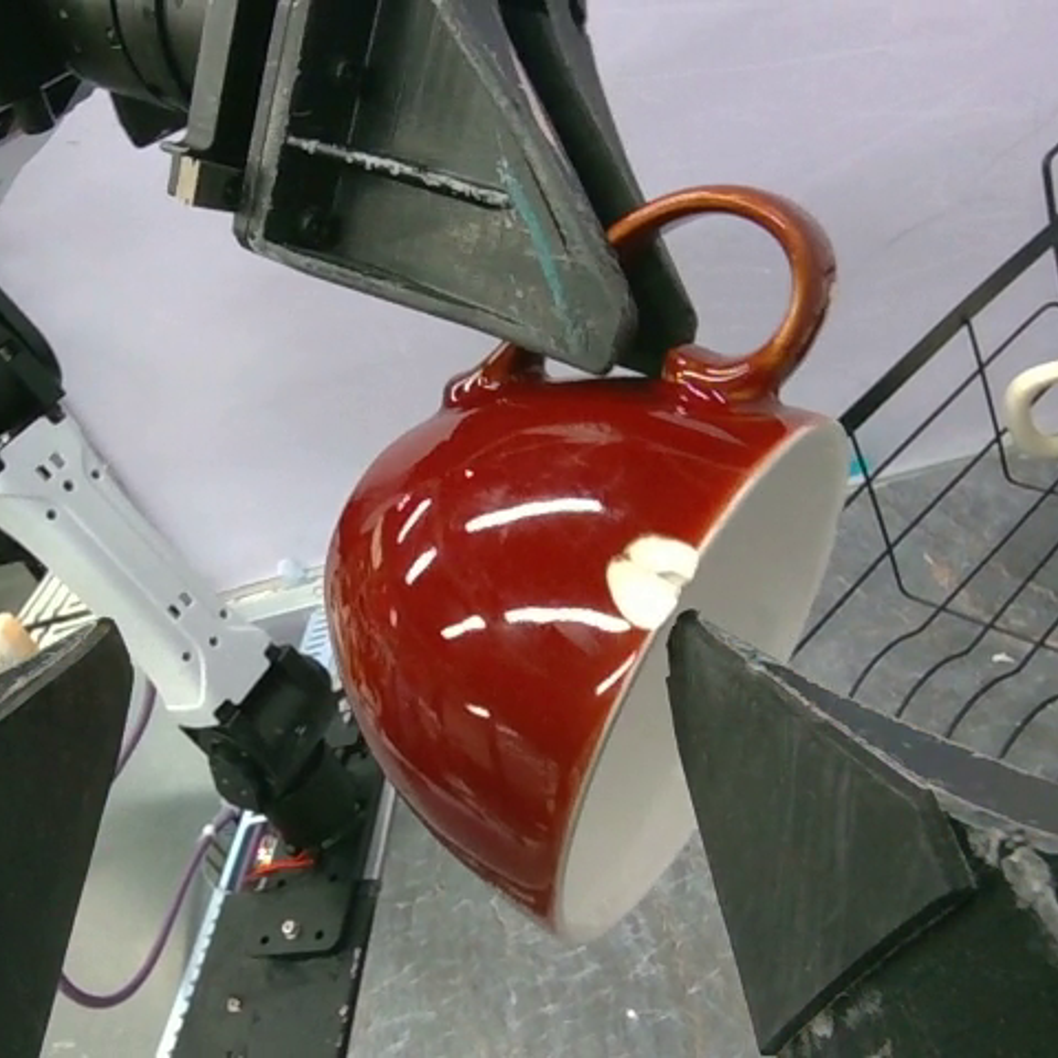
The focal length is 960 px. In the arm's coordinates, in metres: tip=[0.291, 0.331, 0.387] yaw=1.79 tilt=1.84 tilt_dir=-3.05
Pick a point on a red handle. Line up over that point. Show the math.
Red handle: at (724, 380)
Spot straight below the gripper: (431, 702)
Gap right in the picture: about 0.063 m
Gap up in the picture: about 0.033 m
Picture right, in the arm's axes = (cos(yaw), sin(yaw)) = (cos(1.79), sin(1.79)) = (-0.217, 0.976)
Picture up, in the arm's axes = (-sin(yaw), cos(yaw)) = (-0.976, -0.217)
Move = gap right * picture right + gap up * picture up = 0.063 * (-0.217, 0.976) + 0.033 * (-0.976, -0.217) = (-0.046, 0.054) m
Target = tip + move = (0.291, 0.331) + (-0.046, 0.054) = (0.245, 0.385) m
Distance to move = sqrt((-0.046)^2 + 0.054^2) = 0.071 m
Lined up before moving (within 0.02 m)? 0.071 >= 0.02, so no
